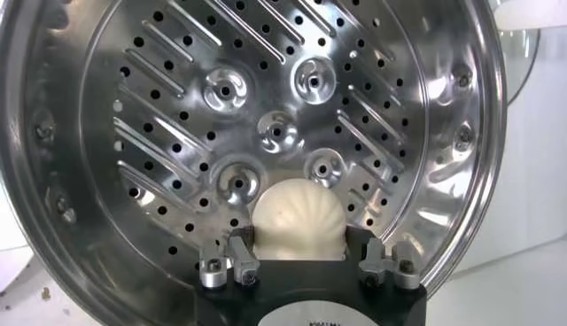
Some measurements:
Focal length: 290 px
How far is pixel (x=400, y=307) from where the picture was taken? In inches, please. about 5.2in
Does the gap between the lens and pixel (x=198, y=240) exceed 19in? no
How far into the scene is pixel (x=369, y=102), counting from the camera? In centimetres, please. about 25.8cm
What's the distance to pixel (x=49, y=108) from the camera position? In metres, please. about 0.164m
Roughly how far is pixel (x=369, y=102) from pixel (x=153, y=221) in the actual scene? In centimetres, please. about 20.4cm
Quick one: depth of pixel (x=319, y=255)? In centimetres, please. about 23.0cm
